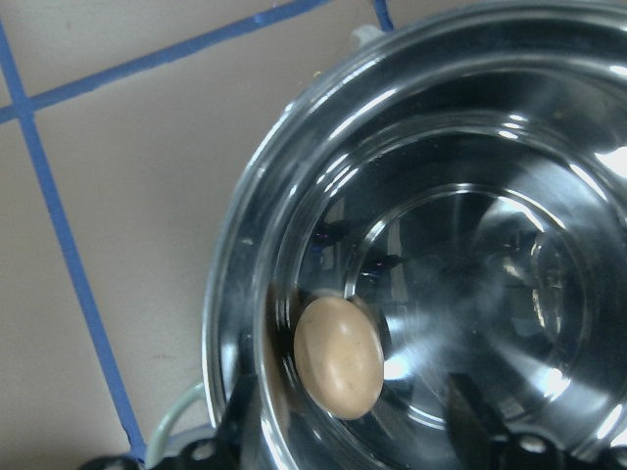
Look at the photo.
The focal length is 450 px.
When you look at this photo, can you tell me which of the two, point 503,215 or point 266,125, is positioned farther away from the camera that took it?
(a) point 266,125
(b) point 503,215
(a)

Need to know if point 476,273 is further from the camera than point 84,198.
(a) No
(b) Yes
(a)

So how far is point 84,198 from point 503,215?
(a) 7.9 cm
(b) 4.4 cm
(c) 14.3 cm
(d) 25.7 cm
(d)

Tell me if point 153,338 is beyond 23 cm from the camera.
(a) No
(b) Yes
(b)

